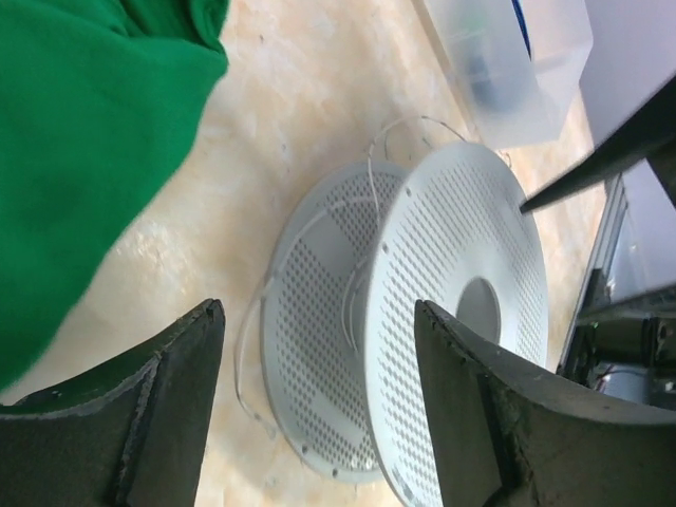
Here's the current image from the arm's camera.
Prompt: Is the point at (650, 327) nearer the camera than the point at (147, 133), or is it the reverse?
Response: The point at (650, 327) and the point at (147, 133) differ in depth, and the closer of them is the point at (147, 133).

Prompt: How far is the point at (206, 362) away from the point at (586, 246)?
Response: The actual distance between the point at (206, 362) and the point at (586, 246) is close to 24.2 inches.

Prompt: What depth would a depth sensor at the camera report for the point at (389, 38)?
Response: The depth of the point at (389, 38) is 12.0 inches.

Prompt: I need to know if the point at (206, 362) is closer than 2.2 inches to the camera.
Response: No.

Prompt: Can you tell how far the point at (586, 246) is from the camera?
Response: The point at (586, 246) appears at a camera distance of 24.3 inches.

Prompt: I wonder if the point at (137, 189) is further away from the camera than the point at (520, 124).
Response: No.

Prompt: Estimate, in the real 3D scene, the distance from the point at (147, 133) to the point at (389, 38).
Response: distance from the point at (147, 133) to the point at (389, 38) is roughly 8.4 inches

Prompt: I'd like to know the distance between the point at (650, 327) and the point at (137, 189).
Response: The segment joining the point at (650, 327) and the point at (137, 189) has a length of 22.9 inches.

